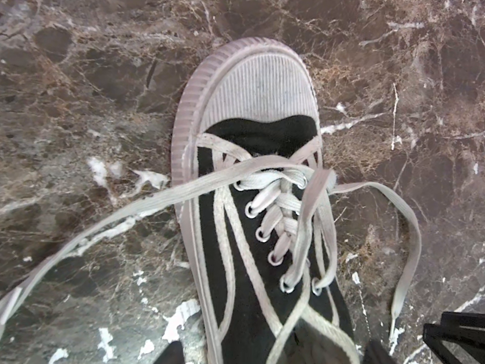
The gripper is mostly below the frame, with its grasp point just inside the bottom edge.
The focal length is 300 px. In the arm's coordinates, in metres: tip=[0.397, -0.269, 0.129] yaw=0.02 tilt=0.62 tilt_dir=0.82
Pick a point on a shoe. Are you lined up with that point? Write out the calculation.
Shoe: pixel (252, 187)
Where the gripper would land, going straight down: (202, 279)
Gap right in the picture ≈ 0.027 m
Gap up in the picture ≈ 0.047 m
Picture right, in the arm's axes = (cos(yaw), sin(yaw)) = (cos(0.02), sin(0.02)) = (1.000, 0.020)
Picture up, in the arm's axes = (-sin(yaw), cos(yaw)) = (-0.020, 1.000)
Move = gap right · picture right + gap up · picture up = 0.027 · (1.000, 0.020) + 0.047 · (-0.020, 1.000) = (0.026, 0.048) m
Target = tip + move = (0.397, -0.269) + (0.026, 0.048) = (0.423, -0.221) m
Distance to move = √(0.026² + 0.048²) = 0.055 m
Lined up (within 0.02 m)? 0.055 ≥ 0.02, so no
